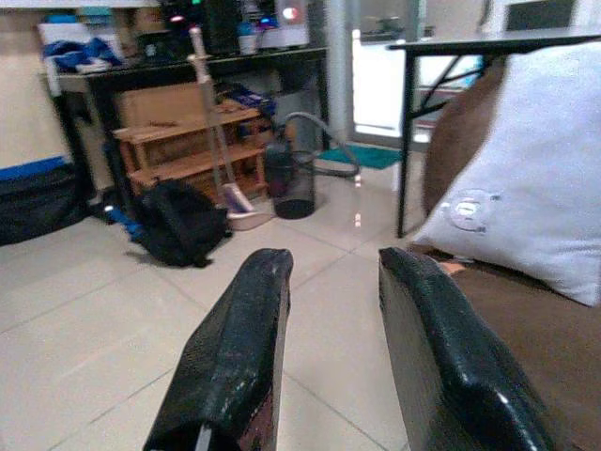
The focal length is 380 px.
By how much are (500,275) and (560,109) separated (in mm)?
265

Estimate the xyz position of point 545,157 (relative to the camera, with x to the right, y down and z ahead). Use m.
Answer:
(0.350, -0.101, 0.555)

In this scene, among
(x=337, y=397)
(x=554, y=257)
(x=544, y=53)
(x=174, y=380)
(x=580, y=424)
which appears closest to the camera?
(x=174, y=380)

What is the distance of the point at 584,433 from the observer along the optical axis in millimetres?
410

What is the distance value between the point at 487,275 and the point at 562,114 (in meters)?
0.265

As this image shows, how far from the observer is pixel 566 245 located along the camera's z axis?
20.34 inches

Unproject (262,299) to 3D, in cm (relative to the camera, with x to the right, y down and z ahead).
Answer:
(-0.8, 1.3, 7.0)

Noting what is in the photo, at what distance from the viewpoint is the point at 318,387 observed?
89.8 centimetres

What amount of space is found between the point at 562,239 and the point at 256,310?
22.73 inches

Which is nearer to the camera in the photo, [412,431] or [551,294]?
[412,431]

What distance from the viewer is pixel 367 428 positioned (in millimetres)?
799

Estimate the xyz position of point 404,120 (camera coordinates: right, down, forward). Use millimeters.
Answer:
(334, -356, 1288)

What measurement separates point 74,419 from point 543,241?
1017 mm

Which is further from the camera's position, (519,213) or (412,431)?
(519,213)

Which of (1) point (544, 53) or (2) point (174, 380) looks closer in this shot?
(2) point (174, 380)

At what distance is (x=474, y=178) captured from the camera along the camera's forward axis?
618 millimetres

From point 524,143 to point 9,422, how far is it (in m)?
1.205

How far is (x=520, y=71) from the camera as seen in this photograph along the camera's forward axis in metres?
0.660

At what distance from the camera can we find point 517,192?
22.03 inches

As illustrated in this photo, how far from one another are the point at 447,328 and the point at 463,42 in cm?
118.2

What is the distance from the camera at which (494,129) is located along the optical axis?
0.640 meters

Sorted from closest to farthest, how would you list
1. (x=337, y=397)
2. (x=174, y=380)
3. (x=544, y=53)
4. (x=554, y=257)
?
(x=174, y=380), (x=554, y=257), (x=544, y=53), (x=337, y=397)

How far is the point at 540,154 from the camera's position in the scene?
1.835 ft
